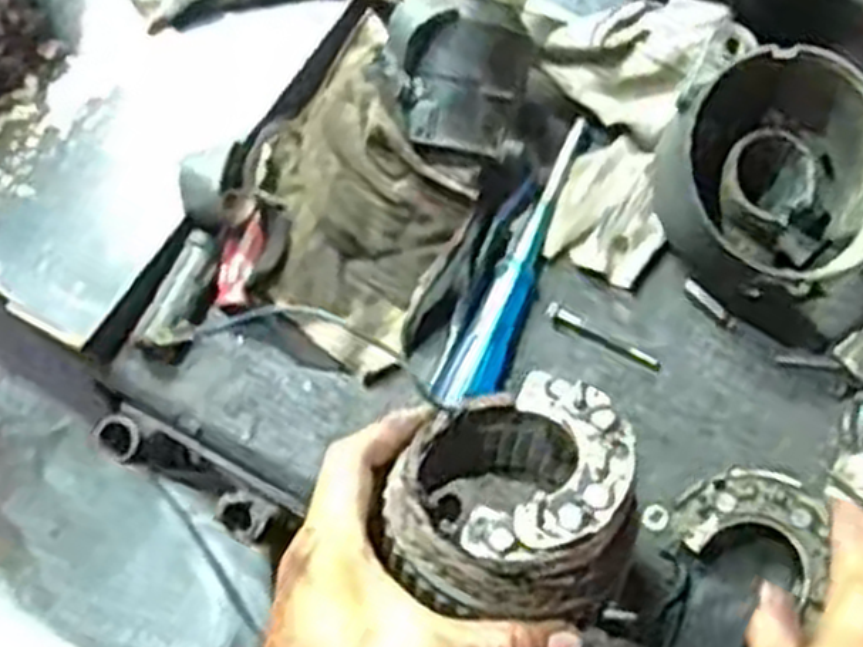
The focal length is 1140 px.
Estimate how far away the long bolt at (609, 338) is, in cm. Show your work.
Edge pixels: (545, 308), (660, 371)
True size ≈ 7.0 cm
Apparent size = √((660 − 545)² + (371 − 308)²) = 131 px
Depth = focal length × true size / apparent size = 1140 × 7.0 / 131 = 60.9 cm
